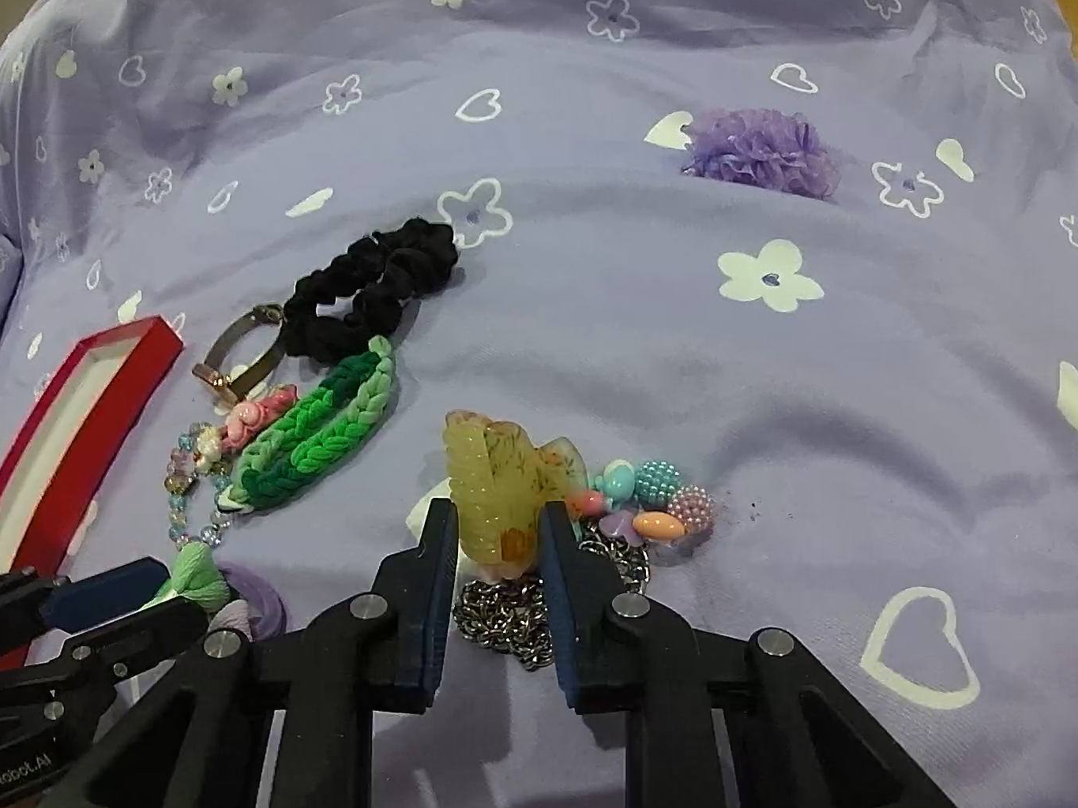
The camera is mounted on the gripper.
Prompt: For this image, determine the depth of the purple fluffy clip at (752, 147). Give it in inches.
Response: 7.1 in

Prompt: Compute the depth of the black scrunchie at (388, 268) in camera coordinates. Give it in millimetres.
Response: 200 mm

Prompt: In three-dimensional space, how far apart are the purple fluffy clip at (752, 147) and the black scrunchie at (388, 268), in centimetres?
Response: 17.6 cm

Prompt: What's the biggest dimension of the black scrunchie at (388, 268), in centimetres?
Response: 9.2 cm

